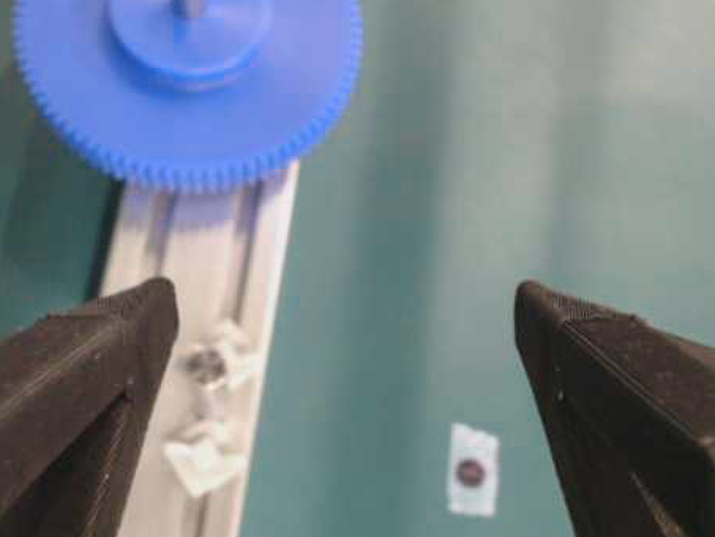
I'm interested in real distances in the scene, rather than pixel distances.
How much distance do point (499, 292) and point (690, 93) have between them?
0.13 meters

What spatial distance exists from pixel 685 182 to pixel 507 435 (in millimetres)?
137

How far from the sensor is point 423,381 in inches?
14.42

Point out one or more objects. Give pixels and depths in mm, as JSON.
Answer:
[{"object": "small white tag", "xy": [474, 471], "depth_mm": 355}]

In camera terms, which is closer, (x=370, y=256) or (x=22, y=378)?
(x=22, y=378)

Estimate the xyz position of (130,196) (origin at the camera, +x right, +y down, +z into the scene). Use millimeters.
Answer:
(-79, -25, 351)

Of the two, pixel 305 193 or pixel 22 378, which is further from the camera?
pixel 305 193

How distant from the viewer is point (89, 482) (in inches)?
5.32

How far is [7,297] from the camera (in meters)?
0.36

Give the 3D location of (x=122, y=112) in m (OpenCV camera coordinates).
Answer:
(-0.077, -0.051, 0.332)

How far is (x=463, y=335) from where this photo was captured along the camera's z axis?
0.38m

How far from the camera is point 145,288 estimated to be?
6.12 inches

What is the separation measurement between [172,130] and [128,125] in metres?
0.01

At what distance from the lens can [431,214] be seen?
0.39m

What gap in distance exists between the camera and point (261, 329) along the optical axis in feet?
1.11

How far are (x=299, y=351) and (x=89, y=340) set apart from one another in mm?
238

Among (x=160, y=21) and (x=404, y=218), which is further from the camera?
(x=404, y=218)

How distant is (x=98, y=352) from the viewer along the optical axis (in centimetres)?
12.8
